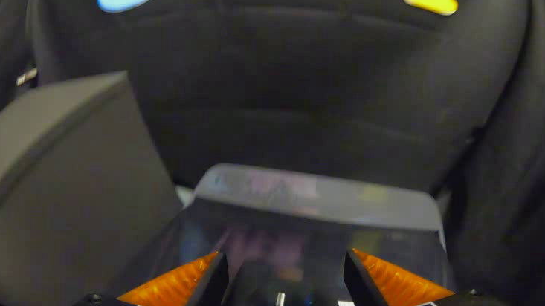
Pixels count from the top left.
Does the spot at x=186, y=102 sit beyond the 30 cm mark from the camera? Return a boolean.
True
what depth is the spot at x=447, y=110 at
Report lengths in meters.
0.553 m or so.
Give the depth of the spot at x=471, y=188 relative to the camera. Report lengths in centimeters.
Estimated at 57.4 cm.
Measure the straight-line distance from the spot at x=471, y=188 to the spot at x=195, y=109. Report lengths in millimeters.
952 mm or so.
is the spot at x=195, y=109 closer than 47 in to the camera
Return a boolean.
True
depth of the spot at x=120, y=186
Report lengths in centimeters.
Somewhere near 21.5 cm.
